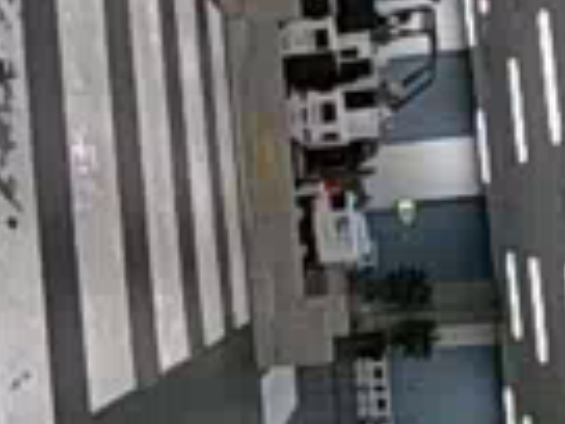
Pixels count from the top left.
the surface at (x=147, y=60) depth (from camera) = 14 ft
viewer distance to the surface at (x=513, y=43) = 34 ft
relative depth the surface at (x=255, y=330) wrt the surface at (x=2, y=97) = 13 ft
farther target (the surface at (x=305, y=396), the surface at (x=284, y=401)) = The surface at (x=305, y=396)
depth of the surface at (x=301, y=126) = 30 ft
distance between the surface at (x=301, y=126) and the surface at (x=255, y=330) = 10 ft
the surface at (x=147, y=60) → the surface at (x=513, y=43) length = 23 ft
